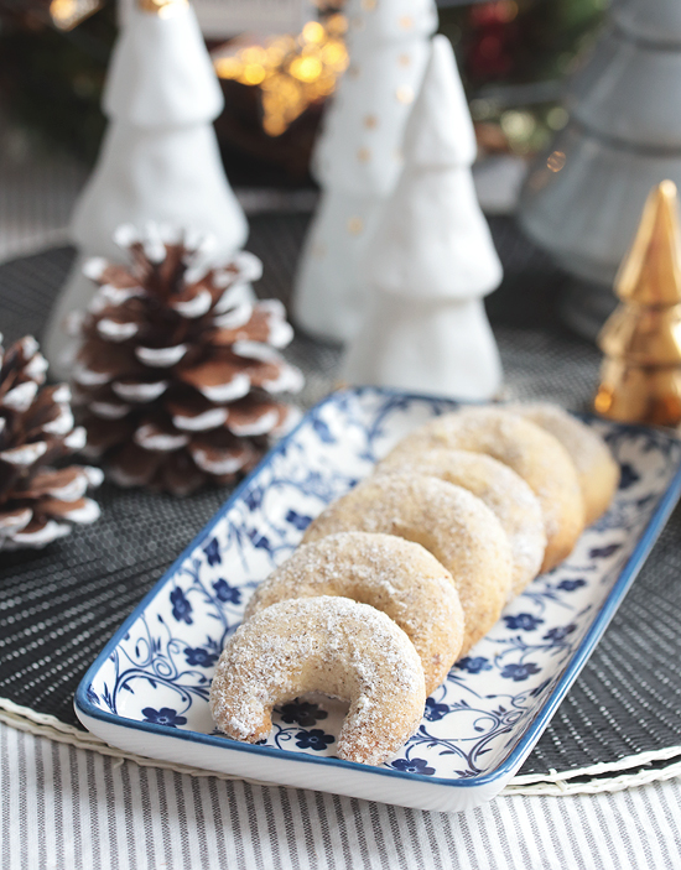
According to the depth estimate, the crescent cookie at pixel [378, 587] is 34 cm from the camera.
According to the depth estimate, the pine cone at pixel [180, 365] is 42 cm from the camera.
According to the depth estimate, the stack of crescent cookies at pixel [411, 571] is 34 cm from the camera.
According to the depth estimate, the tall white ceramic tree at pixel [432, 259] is 43 cm from the camera.
